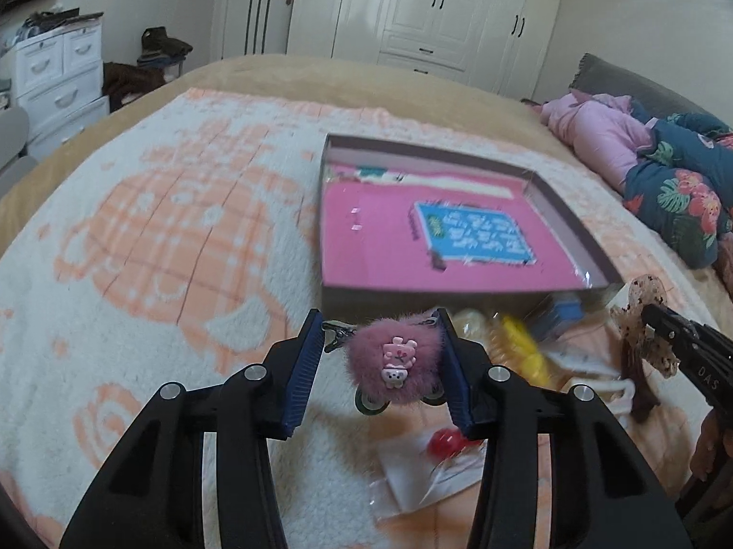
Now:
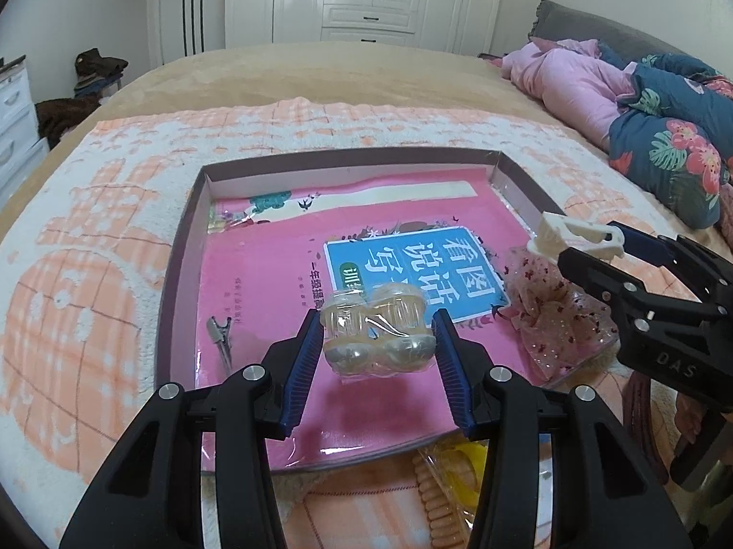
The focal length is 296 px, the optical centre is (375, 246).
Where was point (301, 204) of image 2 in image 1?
[395, 177]
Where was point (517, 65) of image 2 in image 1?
[555, 113]
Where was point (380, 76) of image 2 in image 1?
[439, 105]
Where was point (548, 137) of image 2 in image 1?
[573, 174]
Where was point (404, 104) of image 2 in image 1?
[460, 130]
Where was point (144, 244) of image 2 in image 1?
[270, 176]
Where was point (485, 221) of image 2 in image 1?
[519, 214]
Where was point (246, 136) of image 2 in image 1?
[342, 127]
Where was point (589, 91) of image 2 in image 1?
[613, 141]
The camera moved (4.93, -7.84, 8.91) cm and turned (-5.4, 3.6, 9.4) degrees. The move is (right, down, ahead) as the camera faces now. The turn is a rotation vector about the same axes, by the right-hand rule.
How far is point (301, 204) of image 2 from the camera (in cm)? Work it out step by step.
In image 1: (395, 177)
Lens distortion: small
With the camera's turn undone = (395, 177) rotated by (5.4, -3.6, -9.4) degrees = (363, 146)
Shift in x = 363 − 301 = 62 px
Pixels from centre = 363 − 375 = -12 px
Depth = (focal length × move right − pixels from centre × move ahead) ÷ shift = (296 × 4.93 − (-12) × 8.91) ÷ 62 = (1459.28 − (-106.92)) ÷ 62 = 1566.2 ÷ 62 = 25.3 cm
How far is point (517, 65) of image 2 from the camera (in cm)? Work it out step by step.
In image 1: (555, 113)
Lens distortion: too large to triangulate
Depth ≈ 89.0 cm
